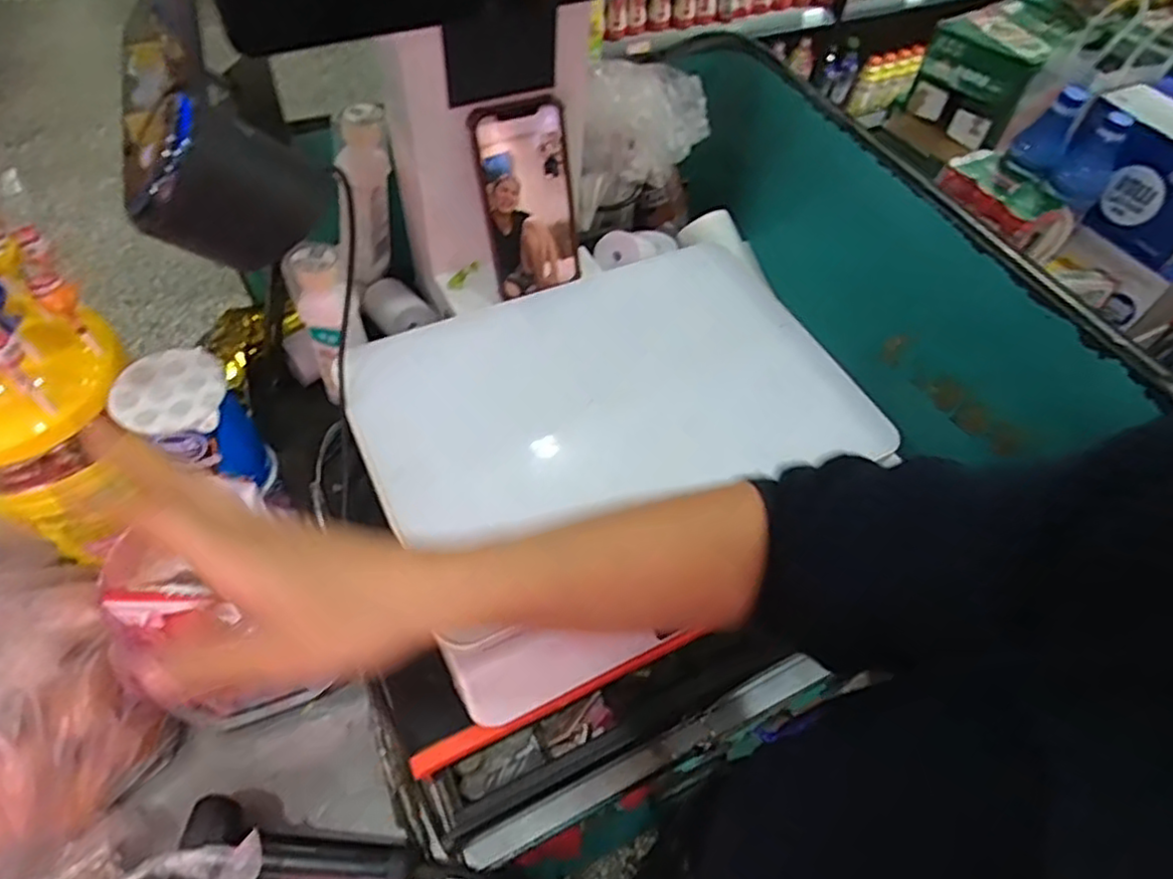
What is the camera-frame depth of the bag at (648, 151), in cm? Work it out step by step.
Edges: (592, 62), (591, 230)
Real span across the line of sight ≈ 14.9 cm
Span in pixels = √((592 - 591)² + (230 - 62)²) = 168 px
Focal length ≈ 680 px
Distance from the camera = focal length × real span / span in pixels = 680 × 14.9 / 168 = 60.3 cm
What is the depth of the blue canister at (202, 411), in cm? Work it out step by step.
Edges: (114, 382), (278, 472)
Real span across the line of sight ≈ 13.7 cm
Span in pixels = √((278 - 114)² + (472 - 382)²) = 187 px
Distance from the camera = focal length × real span / span in pixels = 680 × 13.7 / 187 = 49.8 cm
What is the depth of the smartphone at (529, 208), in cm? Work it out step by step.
Edges: (512, 100), (550, 287)
Real span across the line of sight ≈ 15.1 cm
Span in pixels = √((550 - 512)² + (287 - 100)²) = 191 px
Distance from the camera = focal length × real span / span in pixels = 680 × 15.1 / 191 = 53.8 cm
